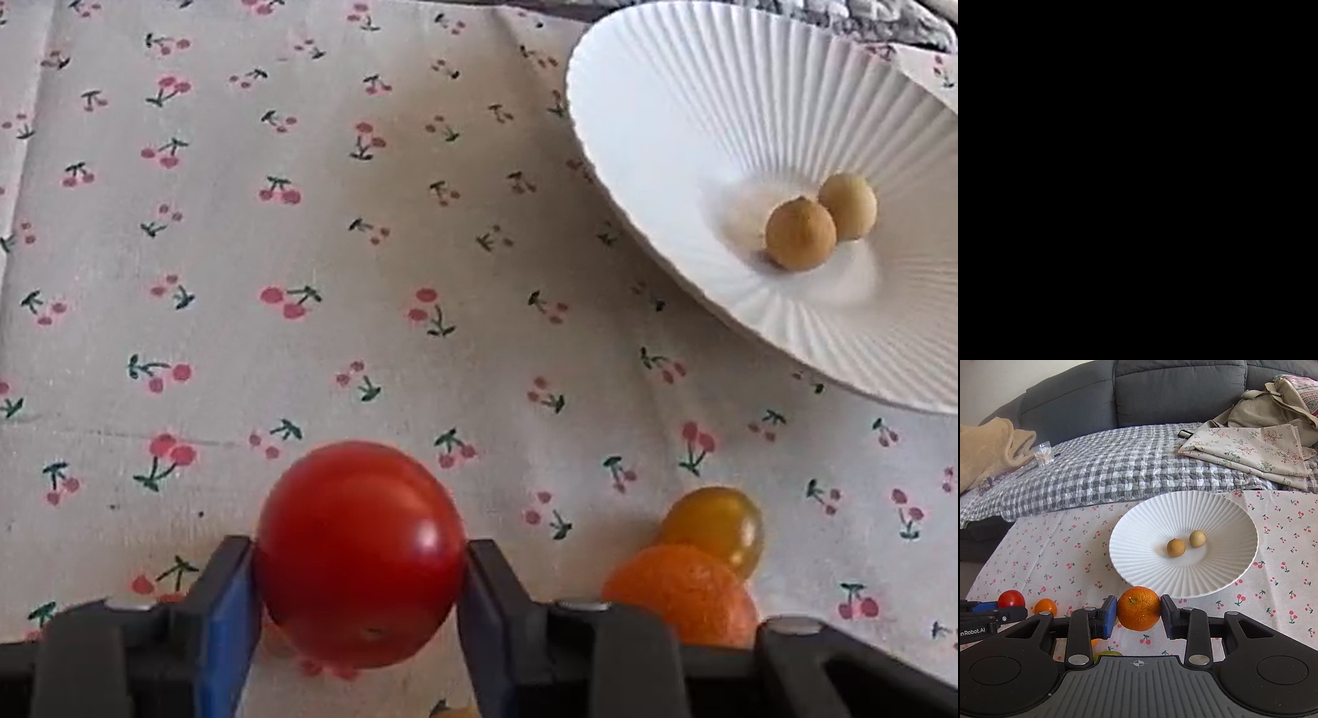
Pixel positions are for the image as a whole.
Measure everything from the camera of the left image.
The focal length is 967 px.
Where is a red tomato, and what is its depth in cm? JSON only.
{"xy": [362, 554], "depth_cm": 13.6}
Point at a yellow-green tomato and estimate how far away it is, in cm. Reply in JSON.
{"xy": [714, 526], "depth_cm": 23.3}
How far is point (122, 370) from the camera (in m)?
0.268
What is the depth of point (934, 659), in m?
0.236
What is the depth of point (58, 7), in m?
0.372
